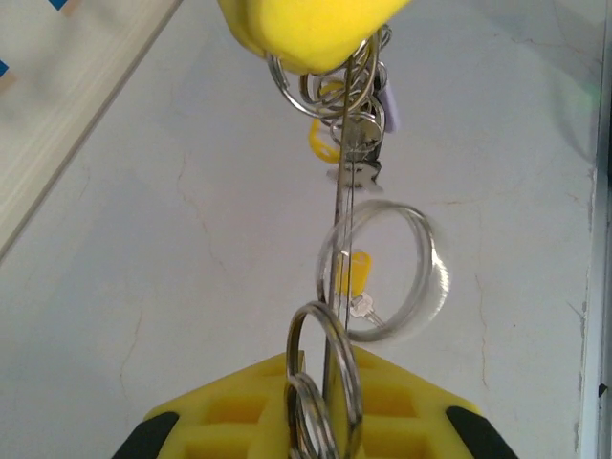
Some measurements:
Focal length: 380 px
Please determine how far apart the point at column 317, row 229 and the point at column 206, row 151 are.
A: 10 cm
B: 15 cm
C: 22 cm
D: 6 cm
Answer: C
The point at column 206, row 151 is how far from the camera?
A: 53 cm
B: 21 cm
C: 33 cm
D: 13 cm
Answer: A
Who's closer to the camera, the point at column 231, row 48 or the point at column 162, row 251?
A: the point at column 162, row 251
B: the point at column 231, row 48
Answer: A
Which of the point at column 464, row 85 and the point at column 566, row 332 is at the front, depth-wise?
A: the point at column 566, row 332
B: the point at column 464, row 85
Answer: A
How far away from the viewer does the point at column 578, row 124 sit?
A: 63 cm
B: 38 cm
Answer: B
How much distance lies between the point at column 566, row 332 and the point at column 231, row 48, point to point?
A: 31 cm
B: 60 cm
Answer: B
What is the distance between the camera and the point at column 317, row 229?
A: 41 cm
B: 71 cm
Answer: A
